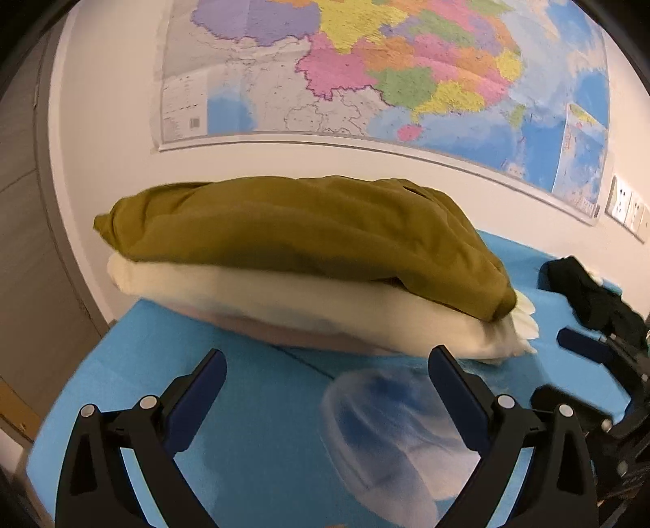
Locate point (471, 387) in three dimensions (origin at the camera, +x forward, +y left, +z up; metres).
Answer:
(0.072, -0.052, -0.039)

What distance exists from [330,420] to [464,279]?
147mm

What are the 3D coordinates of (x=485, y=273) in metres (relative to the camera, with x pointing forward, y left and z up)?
(0.182, -0.136, 0.005)

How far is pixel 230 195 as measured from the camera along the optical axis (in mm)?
254

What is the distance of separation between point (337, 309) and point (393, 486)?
5.27 inches

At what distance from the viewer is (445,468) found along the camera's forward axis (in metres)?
0.126

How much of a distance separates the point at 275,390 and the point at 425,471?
13.0cm

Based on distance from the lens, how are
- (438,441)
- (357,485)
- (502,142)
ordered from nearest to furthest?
(357,485) → (438,441) → (502,142)

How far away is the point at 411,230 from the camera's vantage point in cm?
19.8

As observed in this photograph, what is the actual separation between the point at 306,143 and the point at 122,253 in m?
0.314

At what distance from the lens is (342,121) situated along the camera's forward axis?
330 mm

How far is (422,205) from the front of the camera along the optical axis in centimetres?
20.9

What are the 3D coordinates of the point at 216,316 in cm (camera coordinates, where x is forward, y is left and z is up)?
(21.5, 10.0, -3.4)

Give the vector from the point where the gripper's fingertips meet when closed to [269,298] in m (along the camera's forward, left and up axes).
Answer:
(0.050, 0.041, 0.020)

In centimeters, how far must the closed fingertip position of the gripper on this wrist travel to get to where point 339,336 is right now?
6.9

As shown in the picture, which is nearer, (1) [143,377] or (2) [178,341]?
(1) [143,377]

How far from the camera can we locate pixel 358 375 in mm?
195

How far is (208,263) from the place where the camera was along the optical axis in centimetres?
19.4

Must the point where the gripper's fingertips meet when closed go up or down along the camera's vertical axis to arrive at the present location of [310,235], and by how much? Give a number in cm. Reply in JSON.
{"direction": "up", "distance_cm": 6.6}

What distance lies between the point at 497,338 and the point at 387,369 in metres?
0.108

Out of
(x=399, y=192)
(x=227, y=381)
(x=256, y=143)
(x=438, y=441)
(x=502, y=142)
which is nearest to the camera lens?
(x=438, y=441)

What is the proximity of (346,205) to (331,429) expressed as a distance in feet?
0.612

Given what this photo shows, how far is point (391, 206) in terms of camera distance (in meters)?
0.216

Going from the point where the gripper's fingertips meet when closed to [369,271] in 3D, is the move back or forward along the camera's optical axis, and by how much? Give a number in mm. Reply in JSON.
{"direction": "forward", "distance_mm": 44}

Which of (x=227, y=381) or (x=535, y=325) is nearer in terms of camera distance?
(x=227, y=381)

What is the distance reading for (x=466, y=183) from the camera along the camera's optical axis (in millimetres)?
334
